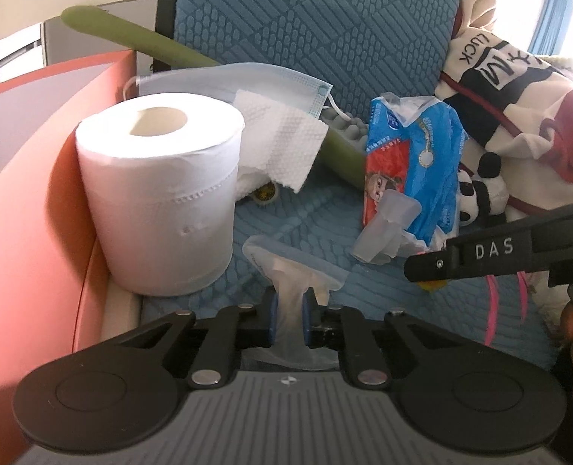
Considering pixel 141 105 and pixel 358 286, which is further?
pixel 358 286

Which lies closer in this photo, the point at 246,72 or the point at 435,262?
the point at 435,262

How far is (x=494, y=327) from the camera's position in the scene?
195 millimetres

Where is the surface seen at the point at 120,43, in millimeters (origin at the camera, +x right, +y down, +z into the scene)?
(-174, -196, 210)

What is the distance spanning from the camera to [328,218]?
0.841ft

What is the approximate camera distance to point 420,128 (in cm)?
22.9

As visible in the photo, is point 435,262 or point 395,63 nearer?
point 435,262

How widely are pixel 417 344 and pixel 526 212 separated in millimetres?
296

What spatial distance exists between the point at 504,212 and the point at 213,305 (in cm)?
33.3

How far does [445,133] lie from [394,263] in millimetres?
125

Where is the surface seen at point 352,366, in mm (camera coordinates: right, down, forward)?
(16, 33, 64)

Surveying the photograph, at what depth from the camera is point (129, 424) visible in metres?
0.04

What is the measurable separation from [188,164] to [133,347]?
79mm

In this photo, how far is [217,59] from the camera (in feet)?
0.86

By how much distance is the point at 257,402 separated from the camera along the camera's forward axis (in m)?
0.05

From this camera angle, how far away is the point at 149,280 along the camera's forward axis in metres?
0.16

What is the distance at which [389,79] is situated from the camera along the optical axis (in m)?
0.32

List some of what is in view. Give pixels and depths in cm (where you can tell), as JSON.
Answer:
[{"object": "orange side wall", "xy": [46, 202]}, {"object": "blue quilted seat cushion", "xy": [313, 214], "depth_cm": 25.5}, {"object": "translucent plastic pouch", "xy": [291, 272], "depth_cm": 15.7}, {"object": "light-blue pleated face mask", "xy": [234, 82], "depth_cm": 22.3}]
